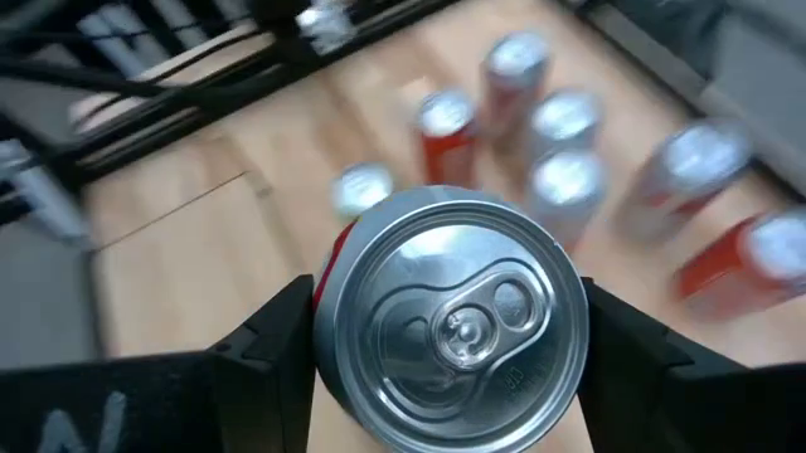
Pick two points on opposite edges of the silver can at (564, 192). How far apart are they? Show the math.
Real size ≈ 6.2 cm
Edges: (531, 172), (595, 211)
Apparent size = sqrt((595 - 531)^2 + (211 - 172)^2) = 75 px
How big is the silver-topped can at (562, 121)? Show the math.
Real size ≈ 6.3 cm
Edges: (530, 127), (601, 114)
Apparent size = sqrt((601 - 530)^2 + (127 - 114)^2) = 72 px
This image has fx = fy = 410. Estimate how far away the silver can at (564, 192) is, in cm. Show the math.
Depth = focal length * real size / apparent size = 410 * 6.2 / 75 = 33.9 cm
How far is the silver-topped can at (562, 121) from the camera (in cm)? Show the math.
Depth = focal length * real size / apparent size = 410 * 6.3 / 72 = 35.9 cm
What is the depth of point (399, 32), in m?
0.629
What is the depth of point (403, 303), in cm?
8.8
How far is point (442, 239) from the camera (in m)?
0.091
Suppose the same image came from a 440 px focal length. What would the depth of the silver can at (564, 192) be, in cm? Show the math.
Depth = focal length * real size / apparent size = 440 * 6.2 / 75 = 36.4 cm
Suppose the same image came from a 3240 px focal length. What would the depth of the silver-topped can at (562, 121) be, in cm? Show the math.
Depth = focal length * real size / apparent size = 3240 * 6.3 / 72 = 283.5 cm
